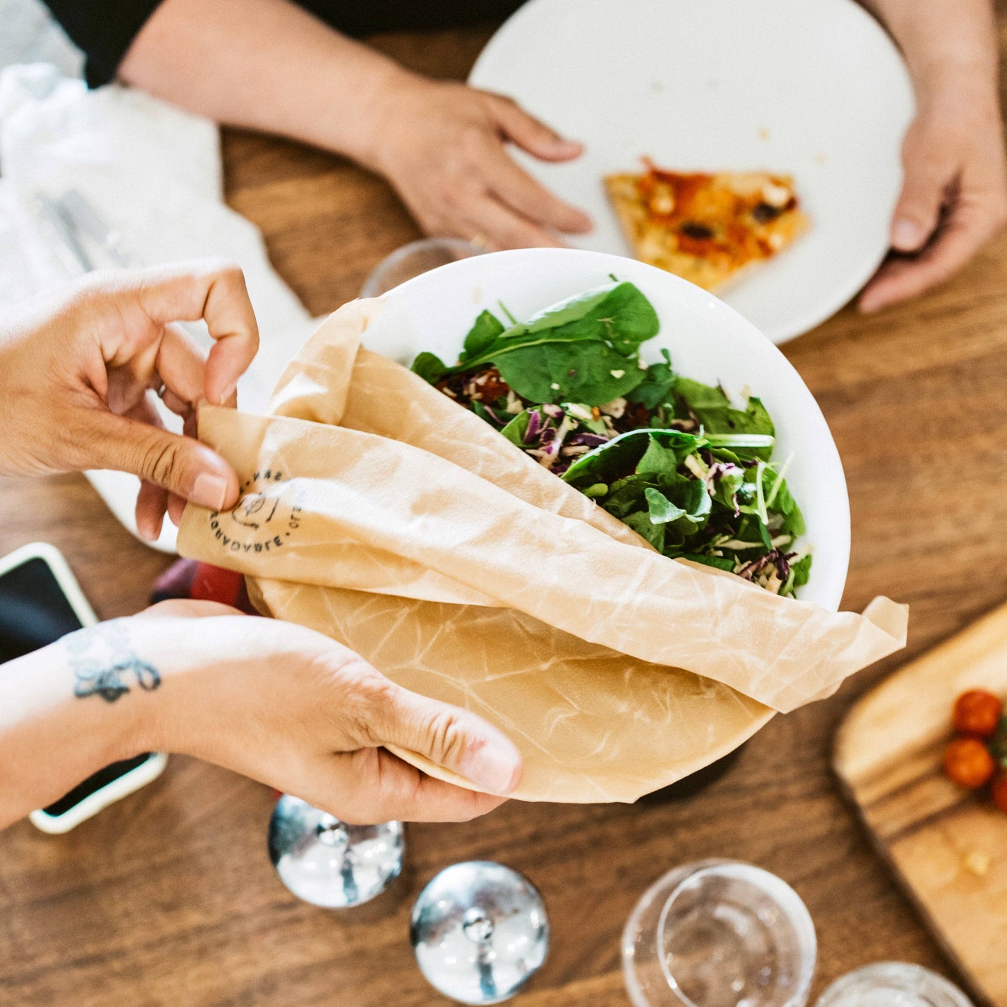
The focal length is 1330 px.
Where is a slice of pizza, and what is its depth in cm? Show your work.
Position in the image: (706, 219)
Opposite edges: (617, 214), (807, 226)
Span in the image = sqrt((807 - 617)**2 + (226 - 214)**2) = 190 px
Actual span ~ 10.4 cm
Distance = focal length * actual span / span in the image = 1330 * 10.4 / 190 = 72.8 cm
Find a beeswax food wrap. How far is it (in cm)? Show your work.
Position in the image: (506, 583)
Opposite edges: (203, 427), (787, 709)
Span in the image = sqrt((787 - 203)**2 + (709 - 427)**2) = 649 px
Actual span ~ 24.5 cm
Distance = focal length * actual span / span in the image = 1330 * 24.5 / 649 = 50.2 cm
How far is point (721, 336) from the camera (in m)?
0.54
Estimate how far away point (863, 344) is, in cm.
68.4
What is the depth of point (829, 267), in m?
0.70
